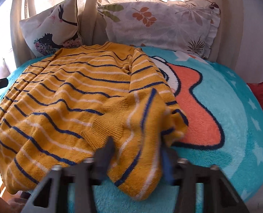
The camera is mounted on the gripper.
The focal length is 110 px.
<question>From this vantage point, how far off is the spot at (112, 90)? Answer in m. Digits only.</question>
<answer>0.196</answer>
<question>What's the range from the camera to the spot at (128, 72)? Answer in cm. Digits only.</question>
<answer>23.1</answer>
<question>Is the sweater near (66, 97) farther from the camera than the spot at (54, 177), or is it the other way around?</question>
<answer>sweater near (66, 97)</answer>
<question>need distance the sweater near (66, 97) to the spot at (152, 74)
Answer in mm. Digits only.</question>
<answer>150</answer>
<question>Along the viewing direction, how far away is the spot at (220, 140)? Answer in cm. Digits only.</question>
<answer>12.8</answer>
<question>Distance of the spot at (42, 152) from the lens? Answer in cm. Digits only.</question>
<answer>10.1</answer>
